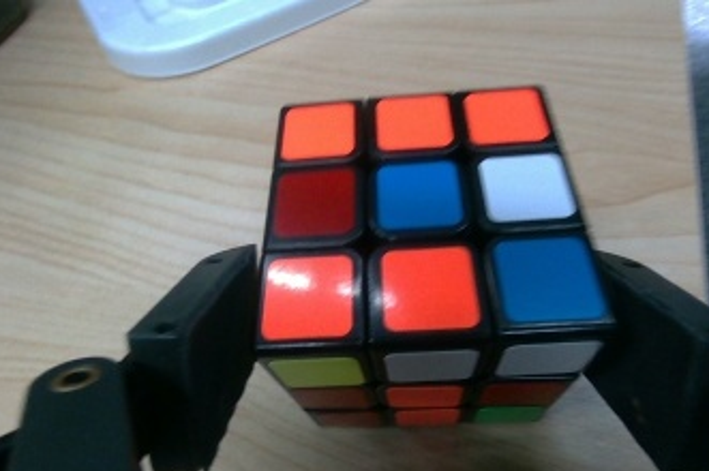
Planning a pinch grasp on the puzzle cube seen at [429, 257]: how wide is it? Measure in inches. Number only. 2.0
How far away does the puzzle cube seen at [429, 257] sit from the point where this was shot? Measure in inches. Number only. 2.8
